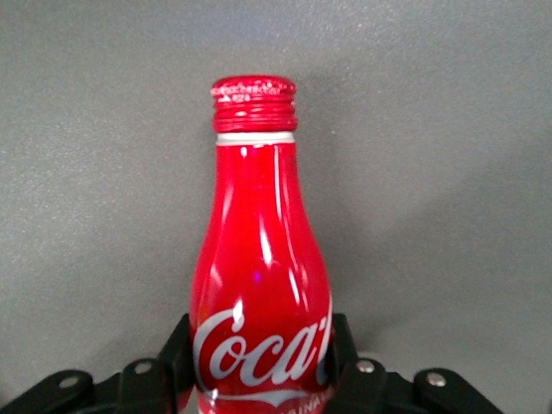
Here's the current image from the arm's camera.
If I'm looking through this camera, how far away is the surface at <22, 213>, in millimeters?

162 millimeters

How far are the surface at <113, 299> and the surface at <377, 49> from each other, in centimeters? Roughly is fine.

15 centimeters

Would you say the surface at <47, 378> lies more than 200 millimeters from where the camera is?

No

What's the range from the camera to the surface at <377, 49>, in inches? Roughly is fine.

6 inches

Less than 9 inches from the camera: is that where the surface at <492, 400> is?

Yes

